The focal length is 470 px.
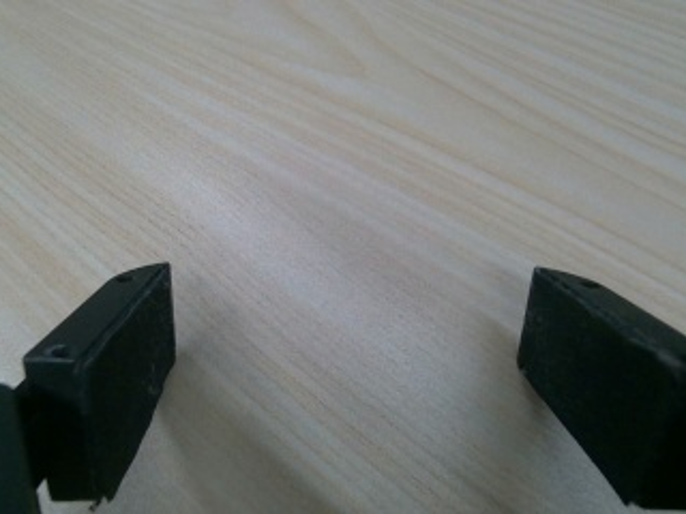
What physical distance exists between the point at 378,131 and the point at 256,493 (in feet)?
0.330

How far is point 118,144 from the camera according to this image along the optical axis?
0.424 feet

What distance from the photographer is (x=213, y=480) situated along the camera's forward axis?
90 millimetres

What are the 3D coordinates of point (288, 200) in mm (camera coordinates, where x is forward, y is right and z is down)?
(124, -15, -15)

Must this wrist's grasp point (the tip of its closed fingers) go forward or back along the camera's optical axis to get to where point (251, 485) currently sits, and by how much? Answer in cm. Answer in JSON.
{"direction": "back", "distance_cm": 2.2}

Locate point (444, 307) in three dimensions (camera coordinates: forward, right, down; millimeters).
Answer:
(113, 24, 12)

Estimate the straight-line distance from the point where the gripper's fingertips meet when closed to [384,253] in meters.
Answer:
0.016

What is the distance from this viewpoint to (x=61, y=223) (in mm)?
115

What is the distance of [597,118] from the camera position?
0.485 ft

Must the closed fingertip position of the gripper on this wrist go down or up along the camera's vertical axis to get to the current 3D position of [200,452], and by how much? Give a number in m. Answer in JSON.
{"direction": "down", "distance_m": 0.032}

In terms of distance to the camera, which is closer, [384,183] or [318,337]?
[318,337]

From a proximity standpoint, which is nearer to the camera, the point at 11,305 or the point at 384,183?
the point at 11,305

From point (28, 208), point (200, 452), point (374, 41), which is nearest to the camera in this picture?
point (200, 452)

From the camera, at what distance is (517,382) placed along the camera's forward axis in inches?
4.16

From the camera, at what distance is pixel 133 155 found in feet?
0.420

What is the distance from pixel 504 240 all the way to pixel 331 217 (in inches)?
1.77

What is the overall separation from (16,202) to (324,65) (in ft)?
0.331

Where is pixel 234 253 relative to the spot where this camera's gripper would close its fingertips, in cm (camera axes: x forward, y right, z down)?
(0.3, -2.6, -0.9)

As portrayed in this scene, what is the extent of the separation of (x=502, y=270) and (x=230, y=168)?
0.077 m

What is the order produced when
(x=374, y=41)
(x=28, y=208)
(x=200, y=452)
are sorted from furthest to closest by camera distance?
(x=374, y=41) > (x=28, y=208) > (x=200, y=452)

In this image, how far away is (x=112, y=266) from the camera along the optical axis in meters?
0.110

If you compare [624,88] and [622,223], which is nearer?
[622,223]

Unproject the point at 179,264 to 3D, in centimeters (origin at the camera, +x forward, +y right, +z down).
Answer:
(11.3, -4.1, 0.2)

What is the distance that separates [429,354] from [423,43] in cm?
10.8

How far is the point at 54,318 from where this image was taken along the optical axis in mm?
103

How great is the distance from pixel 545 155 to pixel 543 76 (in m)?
0.034

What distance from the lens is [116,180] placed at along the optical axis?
0.123 m
